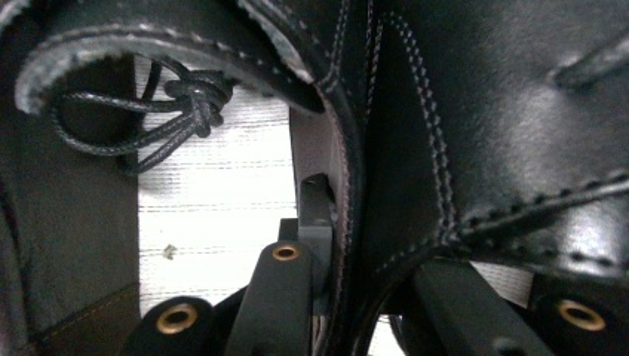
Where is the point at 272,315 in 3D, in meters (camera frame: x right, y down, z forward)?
(-0.007, 0.024, 0.056)

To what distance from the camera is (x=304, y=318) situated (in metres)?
0.055

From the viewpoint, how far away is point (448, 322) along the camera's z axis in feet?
0.179

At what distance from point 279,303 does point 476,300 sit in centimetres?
3.6

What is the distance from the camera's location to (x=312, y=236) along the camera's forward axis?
82 mm

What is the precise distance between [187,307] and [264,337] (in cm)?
1.8

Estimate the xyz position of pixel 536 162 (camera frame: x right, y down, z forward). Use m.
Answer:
(0.036, -0.002, 0.052)

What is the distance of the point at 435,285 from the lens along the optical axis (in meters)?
0.063

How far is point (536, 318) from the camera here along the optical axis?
5.8cm

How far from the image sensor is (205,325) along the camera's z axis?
0.056m

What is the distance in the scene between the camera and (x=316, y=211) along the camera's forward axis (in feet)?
0.288

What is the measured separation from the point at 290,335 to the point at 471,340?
0.028 metres

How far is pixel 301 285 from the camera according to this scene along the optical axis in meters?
0.064

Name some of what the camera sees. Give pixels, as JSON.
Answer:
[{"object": "stitched leather wall", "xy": [356, 149]}, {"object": "knotted lace", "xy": [193, 101]}]
